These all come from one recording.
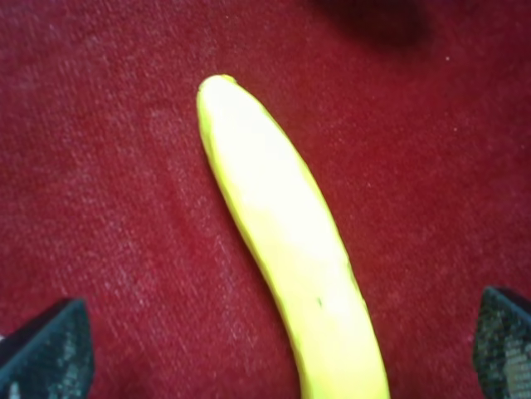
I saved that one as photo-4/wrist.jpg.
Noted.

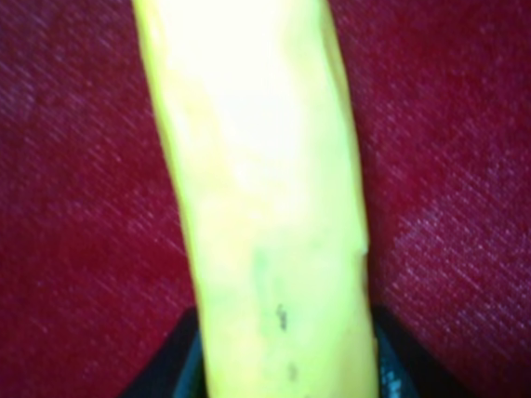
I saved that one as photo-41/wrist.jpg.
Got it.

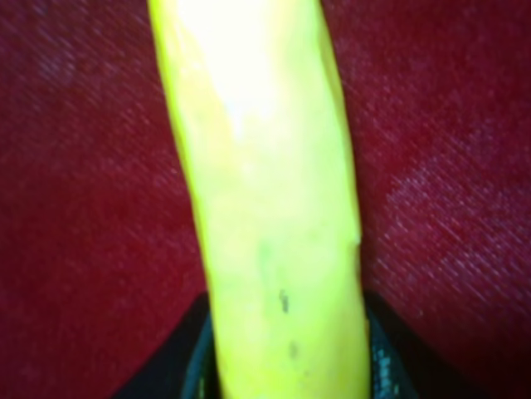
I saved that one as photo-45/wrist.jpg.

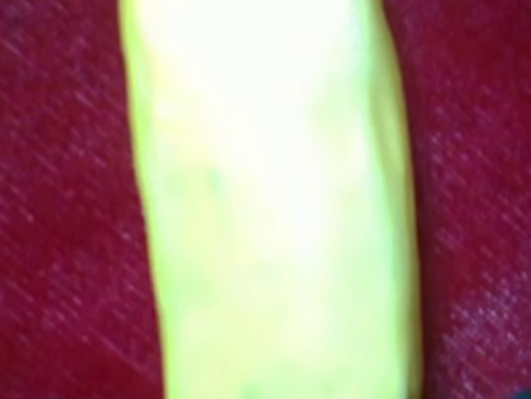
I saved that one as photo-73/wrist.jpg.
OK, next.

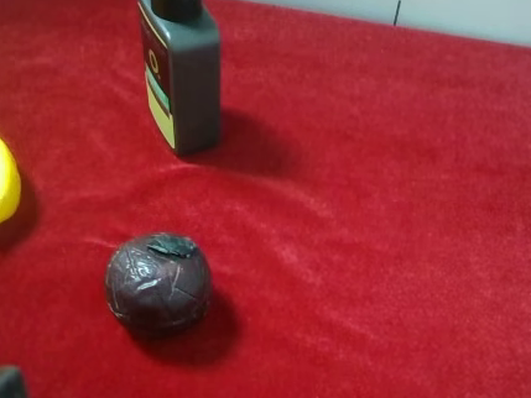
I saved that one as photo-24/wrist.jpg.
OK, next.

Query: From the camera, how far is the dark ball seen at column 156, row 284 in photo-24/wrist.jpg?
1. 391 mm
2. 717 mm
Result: 1
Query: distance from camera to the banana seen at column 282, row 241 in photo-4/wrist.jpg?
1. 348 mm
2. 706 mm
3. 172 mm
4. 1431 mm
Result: 3
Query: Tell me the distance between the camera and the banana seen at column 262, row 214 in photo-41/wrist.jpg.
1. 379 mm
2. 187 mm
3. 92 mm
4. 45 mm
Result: 3
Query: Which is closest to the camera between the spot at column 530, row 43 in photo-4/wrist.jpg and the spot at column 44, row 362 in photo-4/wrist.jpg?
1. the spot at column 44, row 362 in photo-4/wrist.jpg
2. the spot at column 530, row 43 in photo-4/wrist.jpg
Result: 1
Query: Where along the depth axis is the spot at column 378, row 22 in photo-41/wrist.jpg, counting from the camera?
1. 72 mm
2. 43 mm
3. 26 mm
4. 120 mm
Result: 4
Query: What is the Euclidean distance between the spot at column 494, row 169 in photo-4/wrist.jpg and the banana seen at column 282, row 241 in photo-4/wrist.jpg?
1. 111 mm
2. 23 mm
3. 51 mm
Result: 1
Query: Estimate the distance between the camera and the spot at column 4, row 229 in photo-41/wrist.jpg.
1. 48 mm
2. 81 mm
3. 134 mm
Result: 3
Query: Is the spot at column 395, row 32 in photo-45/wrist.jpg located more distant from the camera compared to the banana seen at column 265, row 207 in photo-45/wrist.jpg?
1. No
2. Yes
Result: 2
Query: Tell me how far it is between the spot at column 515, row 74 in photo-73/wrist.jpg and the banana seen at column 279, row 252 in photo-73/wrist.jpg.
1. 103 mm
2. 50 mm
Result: 2
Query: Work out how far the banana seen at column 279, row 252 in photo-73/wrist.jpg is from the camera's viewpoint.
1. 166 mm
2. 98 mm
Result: 2
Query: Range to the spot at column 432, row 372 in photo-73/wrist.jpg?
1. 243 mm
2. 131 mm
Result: 2
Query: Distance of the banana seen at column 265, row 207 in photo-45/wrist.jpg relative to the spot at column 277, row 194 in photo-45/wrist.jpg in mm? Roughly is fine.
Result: 3 mm.
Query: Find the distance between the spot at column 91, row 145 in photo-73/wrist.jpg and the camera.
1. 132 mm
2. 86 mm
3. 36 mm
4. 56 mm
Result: 1
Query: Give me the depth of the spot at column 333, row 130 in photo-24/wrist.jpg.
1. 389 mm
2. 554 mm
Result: 2
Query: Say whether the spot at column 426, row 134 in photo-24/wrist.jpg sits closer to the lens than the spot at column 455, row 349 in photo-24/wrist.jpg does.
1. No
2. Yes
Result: 1
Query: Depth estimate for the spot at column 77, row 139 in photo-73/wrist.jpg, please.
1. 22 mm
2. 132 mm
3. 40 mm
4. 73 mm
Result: 2
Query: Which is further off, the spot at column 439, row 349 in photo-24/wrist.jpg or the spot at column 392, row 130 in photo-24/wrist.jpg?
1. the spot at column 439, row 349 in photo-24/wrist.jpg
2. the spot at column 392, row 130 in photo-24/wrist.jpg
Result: 2
